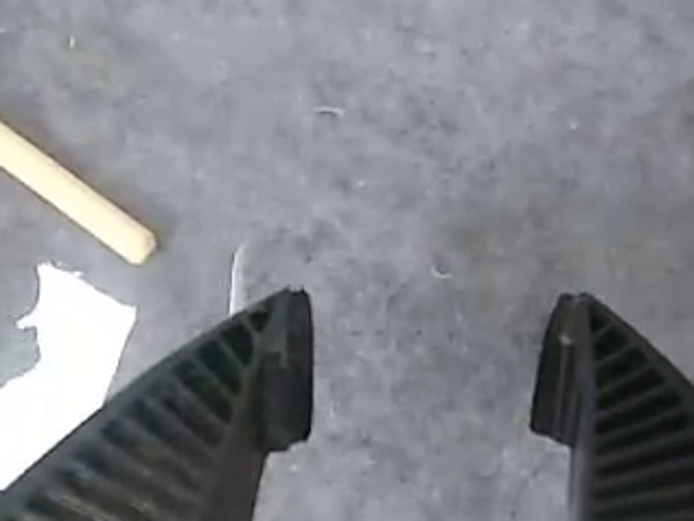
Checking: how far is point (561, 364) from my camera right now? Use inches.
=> Point (561, 364) appears at a camera distance of 4.7 in.
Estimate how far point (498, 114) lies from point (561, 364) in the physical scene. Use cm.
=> A straight line from point (561, 364) to point (498, 114) would be 5.1 cm long.
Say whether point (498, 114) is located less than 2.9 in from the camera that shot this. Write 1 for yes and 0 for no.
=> 0
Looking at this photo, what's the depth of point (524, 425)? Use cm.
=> The estimated depth of point (524, 425) from the camera is 16.4 cm.
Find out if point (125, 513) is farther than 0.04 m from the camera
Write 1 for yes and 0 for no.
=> 1
